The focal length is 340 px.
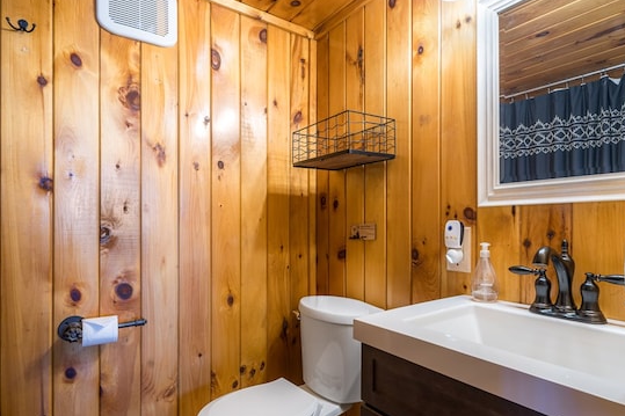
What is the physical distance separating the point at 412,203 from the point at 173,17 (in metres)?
1.25

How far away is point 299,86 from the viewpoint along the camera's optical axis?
1.86 m

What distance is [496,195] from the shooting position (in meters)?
1.07

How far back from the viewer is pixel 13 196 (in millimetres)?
1191

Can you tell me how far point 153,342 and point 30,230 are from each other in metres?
0.60

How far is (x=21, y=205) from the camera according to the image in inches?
47.2

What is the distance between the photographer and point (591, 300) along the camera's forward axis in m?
0.82

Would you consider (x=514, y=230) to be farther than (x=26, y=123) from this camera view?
No

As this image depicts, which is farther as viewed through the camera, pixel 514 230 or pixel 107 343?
pixel 107 343

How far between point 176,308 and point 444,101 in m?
1.34

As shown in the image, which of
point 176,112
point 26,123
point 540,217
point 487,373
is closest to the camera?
point 487,373

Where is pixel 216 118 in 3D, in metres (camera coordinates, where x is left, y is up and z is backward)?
(0.43, 0.40, -1.59)

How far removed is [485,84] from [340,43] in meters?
0.87

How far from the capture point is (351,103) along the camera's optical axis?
1663mm

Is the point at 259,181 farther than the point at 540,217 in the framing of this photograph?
Yes

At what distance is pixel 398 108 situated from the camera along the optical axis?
1.43m

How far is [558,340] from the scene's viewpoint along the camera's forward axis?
819 mm

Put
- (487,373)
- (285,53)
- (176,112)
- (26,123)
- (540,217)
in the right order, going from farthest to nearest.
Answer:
1. (285,53)
2. (176,112)
3. (26,123)
4. (540,217)
5. (487,373)

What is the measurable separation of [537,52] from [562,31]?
0.07 metres

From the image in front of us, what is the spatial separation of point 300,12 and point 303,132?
0.58 m

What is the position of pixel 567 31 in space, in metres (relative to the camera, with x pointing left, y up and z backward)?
(-0.71, 0.49, -0.96)

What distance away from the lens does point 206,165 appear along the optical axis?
1551mm

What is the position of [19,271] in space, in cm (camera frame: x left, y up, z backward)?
(99, -22, -119)
